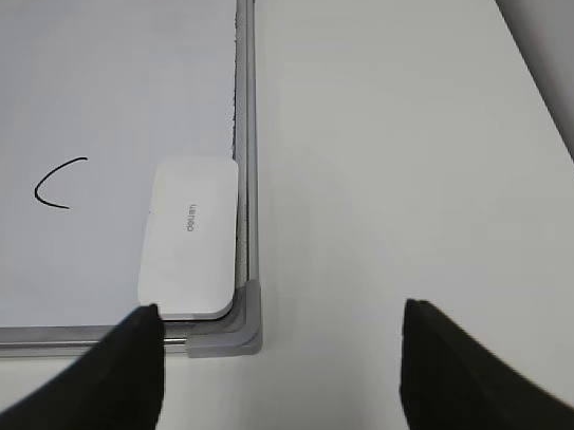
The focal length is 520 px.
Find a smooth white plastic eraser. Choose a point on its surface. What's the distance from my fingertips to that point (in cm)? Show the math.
Where the fingertips would meet: pixel (281, 337), depth ≈ 12.1 cm
Smooth white plastic eraser: pixel (186, 274), depth ≈ 33.5 cm
Forward = object depth - fingertip depth = 33.5 - 12.1 = 21.4 cm
Right of the fingertips ≈ -6.4 cm
Down from the fingertips ≈ 0.4 cm
Straight-line distance = sqrt(forward^2 + right^2 + down^2) = sqrt(21.4^2 + (-6.4)^2 + 0.4^2) = 22.3 cm
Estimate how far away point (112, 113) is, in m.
0.462
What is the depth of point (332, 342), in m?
0.352
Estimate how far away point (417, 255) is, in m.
0.396
